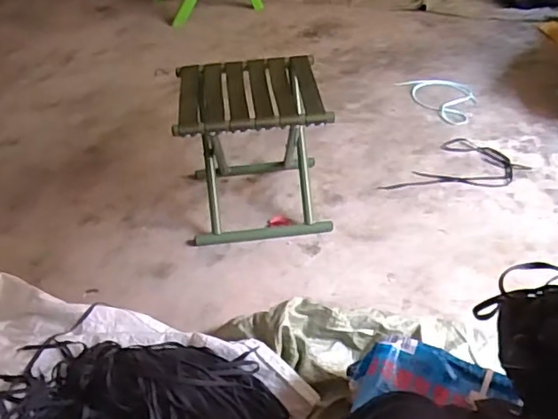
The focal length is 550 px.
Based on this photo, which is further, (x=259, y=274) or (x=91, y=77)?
(x=91, y=77)

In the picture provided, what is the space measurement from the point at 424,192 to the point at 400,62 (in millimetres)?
684

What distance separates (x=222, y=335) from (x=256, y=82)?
53.4 cm

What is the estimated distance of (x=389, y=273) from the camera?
3.664 ft

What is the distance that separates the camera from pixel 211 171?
122.5 cm

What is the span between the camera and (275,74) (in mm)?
1178

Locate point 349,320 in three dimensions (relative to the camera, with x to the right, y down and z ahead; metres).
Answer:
(0.117, 0.182, 0.900)

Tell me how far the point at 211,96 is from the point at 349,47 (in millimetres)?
999

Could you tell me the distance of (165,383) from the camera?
806 mm

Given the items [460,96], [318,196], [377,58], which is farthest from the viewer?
[377,58]

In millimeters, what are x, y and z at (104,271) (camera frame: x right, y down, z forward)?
(-378, 133, 1184)

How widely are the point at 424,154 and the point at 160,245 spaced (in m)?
0.72

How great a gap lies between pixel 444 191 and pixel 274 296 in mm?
520

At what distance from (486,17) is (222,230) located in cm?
154.1

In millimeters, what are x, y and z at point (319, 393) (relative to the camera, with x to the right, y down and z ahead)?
(64, 289, 859)

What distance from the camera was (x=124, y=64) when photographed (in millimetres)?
2098

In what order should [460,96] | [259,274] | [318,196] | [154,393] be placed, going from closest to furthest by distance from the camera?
[154,393], [259,274], [318,196], [460,96]

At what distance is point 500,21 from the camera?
6.872 feet

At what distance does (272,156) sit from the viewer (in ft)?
4.88

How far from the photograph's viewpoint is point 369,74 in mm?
1816

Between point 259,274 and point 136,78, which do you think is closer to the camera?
point 259,274

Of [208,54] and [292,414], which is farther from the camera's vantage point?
[208,54]

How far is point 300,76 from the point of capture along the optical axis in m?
1.16
